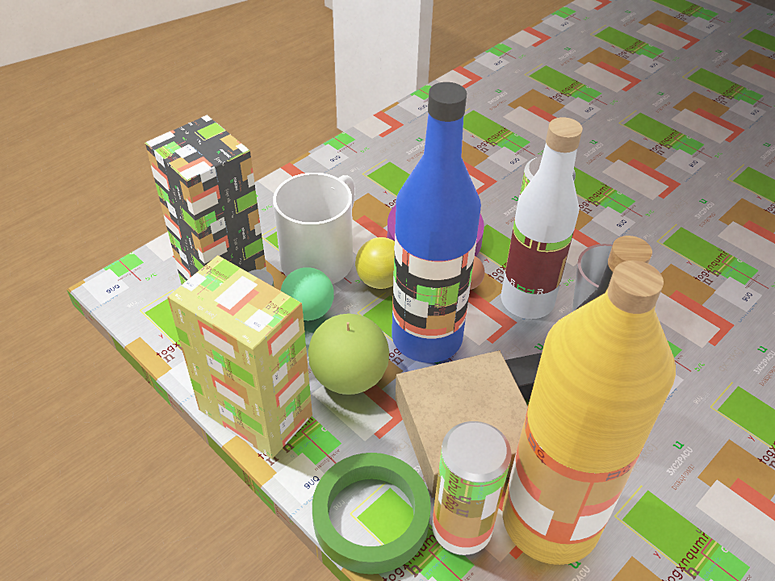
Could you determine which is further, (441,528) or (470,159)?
(470,159)

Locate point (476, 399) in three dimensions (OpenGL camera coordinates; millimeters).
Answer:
(83, -101, -746)

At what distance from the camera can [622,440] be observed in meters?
0.539

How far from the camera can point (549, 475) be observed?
593 millimetres

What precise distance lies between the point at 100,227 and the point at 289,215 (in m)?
1.539

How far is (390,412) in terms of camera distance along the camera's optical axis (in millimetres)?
785

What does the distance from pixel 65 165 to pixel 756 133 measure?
202.1 centimetres

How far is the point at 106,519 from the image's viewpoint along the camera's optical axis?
167.6cm

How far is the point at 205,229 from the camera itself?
2.509ft

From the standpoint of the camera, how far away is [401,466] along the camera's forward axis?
71.9 centimetres

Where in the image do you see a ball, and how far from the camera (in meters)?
(310,291), 0.823 meters

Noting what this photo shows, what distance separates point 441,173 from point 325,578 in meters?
1.161

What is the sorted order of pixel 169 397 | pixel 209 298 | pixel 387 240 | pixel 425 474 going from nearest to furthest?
pixel 209 298
pixel 425 474
pixel 169 397
pixel 387 240

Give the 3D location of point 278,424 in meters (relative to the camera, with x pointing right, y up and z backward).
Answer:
(-0.099, -0.121, -0.724)

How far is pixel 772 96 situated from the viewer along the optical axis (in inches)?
45.86

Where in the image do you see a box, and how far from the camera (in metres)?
[245,353], 0.639 metres

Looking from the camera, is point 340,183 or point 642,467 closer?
point 642,467

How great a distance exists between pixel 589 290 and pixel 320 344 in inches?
10.59

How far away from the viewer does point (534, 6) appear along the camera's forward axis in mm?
3166
